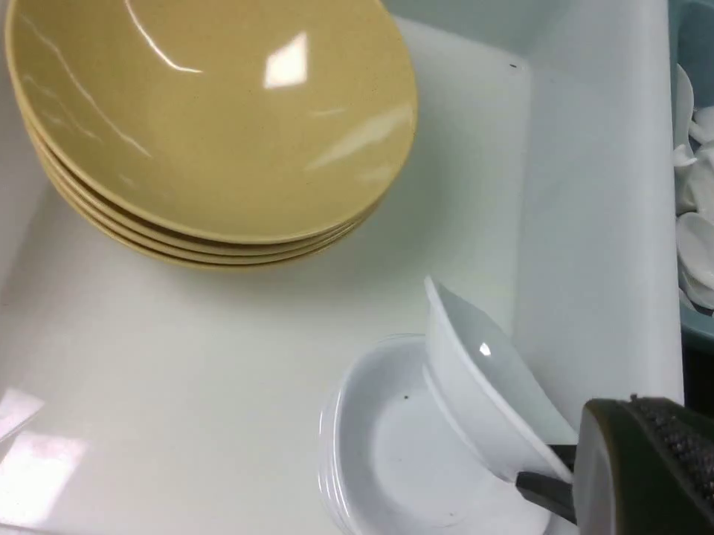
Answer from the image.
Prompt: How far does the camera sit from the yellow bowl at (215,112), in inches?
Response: 17.2 in

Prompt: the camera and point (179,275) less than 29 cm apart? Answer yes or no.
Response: No

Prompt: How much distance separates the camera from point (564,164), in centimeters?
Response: 47.8 cm

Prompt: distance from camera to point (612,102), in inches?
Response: 17.2 in

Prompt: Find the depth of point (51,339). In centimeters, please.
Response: 41.7 cm

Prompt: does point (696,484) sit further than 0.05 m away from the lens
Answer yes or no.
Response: Yes

